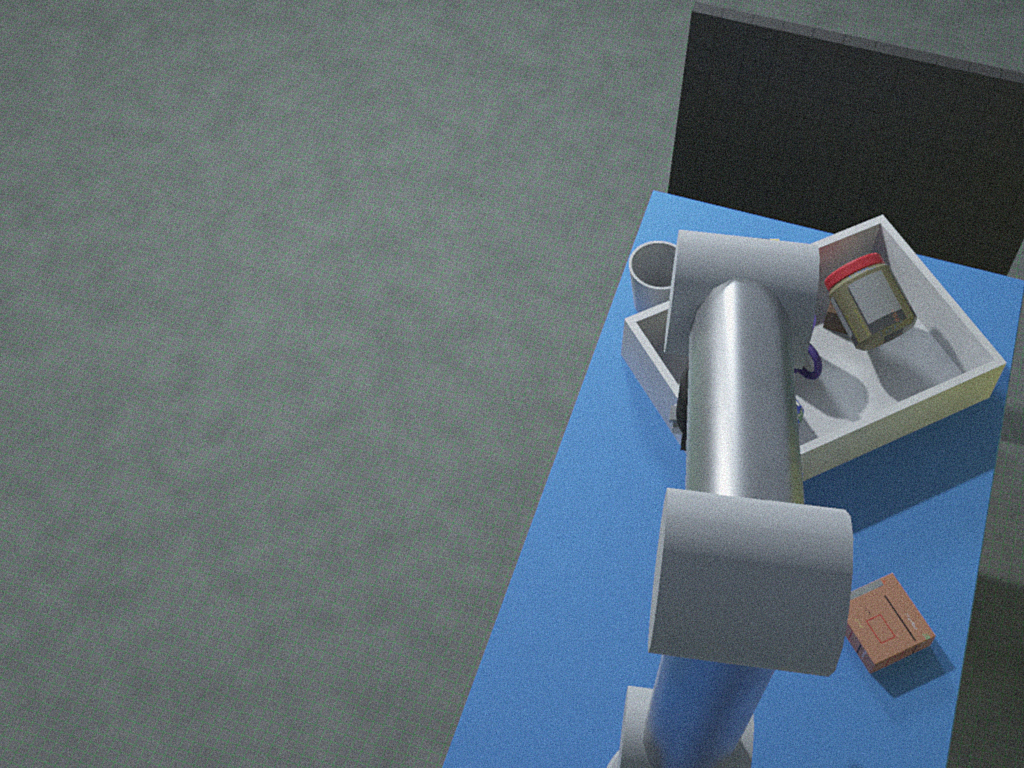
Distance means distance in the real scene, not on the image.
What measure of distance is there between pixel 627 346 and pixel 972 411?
433mm

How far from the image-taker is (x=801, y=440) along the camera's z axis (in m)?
1.730

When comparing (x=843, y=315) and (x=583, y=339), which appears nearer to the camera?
(x=843, y=315)

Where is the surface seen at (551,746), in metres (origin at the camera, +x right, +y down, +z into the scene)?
(0.042, 0.387, 1.518)

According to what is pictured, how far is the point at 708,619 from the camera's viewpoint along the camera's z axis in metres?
0.887

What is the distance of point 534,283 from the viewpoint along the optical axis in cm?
266.5

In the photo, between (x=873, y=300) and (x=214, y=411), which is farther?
(x=214, y=411)

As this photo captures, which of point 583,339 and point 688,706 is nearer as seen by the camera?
point 688,706

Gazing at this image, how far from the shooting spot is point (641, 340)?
1725 millimetres

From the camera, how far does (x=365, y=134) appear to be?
2.881m

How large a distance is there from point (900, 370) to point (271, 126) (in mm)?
1561

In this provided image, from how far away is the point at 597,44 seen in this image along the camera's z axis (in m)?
3.028

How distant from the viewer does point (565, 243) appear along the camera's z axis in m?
2.720

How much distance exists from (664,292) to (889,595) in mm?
459

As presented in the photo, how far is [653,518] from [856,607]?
0.827 feet

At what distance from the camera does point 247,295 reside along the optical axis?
2650 mm

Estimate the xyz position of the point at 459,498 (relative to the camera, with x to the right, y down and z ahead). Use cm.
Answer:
(-8.9, 19.4, 240.6)
